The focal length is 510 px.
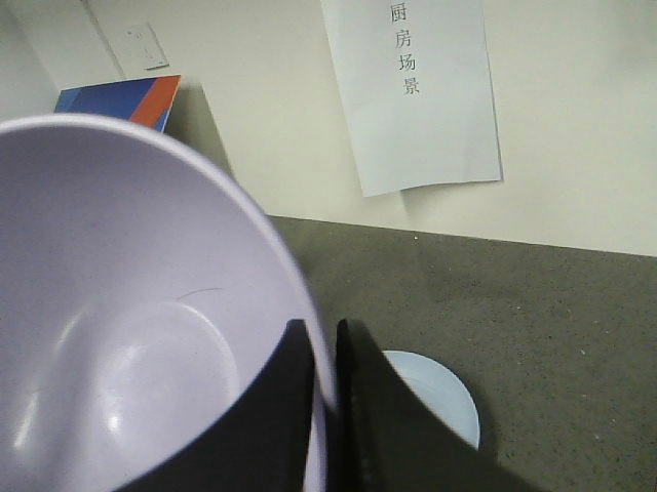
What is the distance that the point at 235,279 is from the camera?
0.153 metres

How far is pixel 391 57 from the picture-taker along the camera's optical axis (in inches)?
27.66

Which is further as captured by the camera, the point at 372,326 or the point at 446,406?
the point at 372,326

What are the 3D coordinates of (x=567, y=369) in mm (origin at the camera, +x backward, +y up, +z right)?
(-568, -154, 258)

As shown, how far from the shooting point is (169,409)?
0.161m

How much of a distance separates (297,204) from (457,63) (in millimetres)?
488

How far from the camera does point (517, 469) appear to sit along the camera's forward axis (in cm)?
48.7

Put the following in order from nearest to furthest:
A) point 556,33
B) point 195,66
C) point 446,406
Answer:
point 446,406 → point 556,33 → point 195,66

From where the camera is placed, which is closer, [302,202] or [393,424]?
[393,424]

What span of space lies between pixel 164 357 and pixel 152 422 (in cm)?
2.0

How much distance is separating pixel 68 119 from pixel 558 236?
0.740 m

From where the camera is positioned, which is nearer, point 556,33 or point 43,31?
point 556,33

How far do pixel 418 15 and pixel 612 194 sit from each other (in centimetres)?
33.9

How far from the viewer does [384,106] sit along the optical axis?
0.744 m

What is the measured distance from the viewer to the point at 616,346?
1.884 ft

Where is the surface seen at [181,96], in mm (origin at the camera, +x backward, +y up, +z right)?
(-1060, 277, -313)

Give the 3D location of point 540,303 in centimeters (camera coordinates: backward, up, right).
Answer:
(-66.7, -9.6, 27.0)

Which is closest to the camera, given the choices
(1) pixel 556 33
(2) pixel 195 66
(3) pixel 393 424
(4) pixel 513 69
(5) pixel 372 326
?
(3) pixel 393 424

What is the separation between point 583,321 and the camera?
62.0 cm

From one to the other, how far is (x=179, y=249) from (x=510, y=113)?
619mm

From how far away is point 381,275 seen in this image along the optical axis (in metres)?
0.830

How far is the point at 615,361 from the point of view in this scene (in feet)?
1.832

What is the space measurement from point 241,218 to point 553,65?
0.591m
